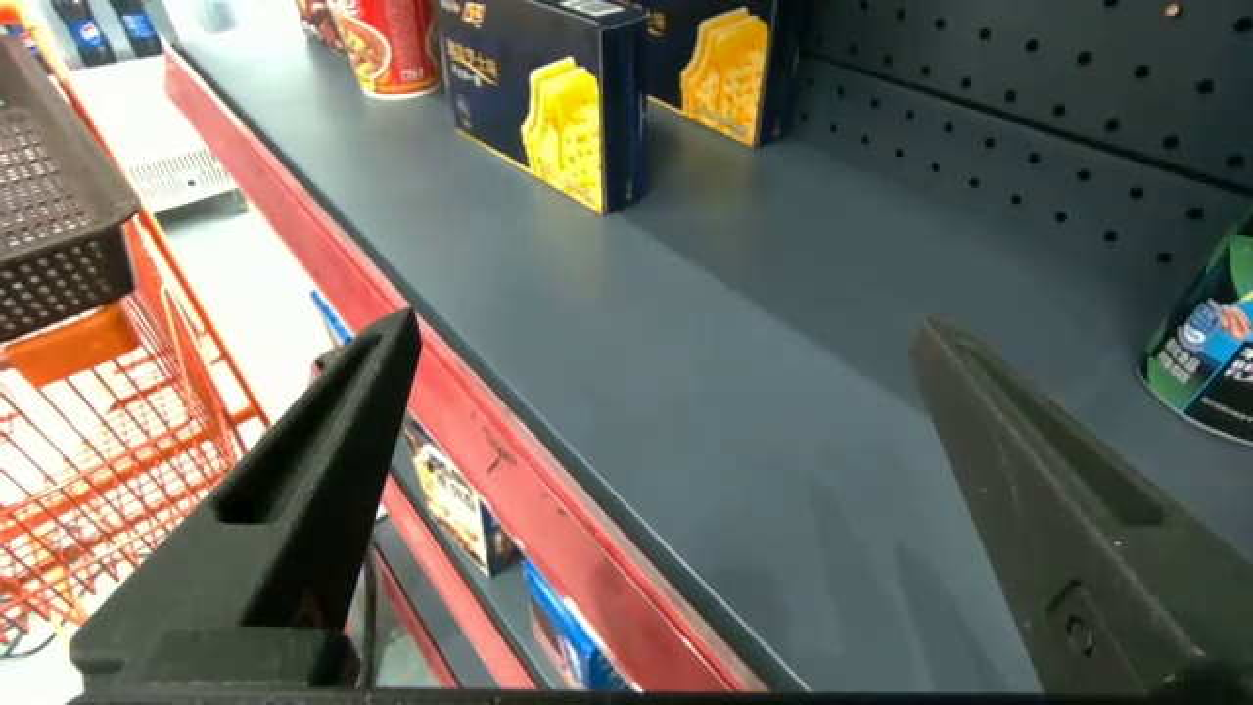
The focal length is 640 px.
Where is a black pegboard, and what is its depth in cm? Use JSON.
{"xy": [1107, 212], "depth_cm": 34.5}
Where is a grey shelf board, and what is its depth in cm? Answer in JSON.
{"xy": [686, 329], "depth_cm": 31.8}
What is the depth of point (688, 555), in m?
0.23
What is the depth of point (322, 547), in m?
0.08
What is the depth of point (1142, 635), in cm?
6.8
